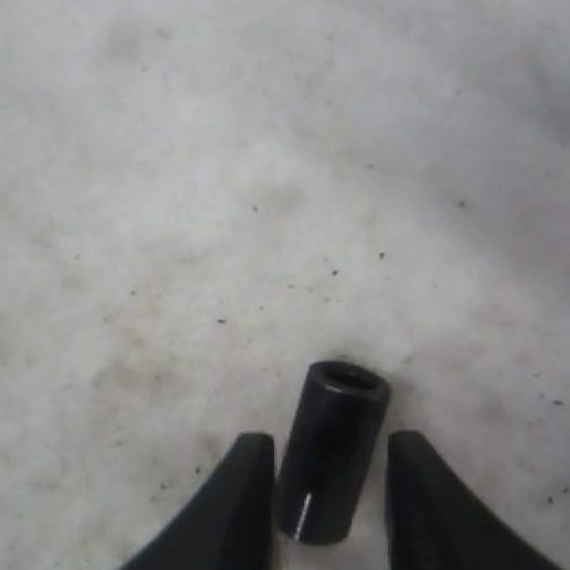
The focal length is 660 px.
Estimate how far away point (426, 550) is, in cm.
8.8
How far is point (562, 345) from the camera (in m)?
0.141
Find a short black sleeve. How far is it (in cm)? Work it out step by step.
Location: (334, 448)
Edges: (300, 541), (355, 365)
Size in pixels = √((355 - 300)² + (541 - 365)²) = 184 px
Actual size ≈ 3.7 cm
Depth = focal length × actual size / size in pixels = 660 × 3.7 / 184 = 13.3 cm
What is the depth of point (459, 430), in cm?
14.5
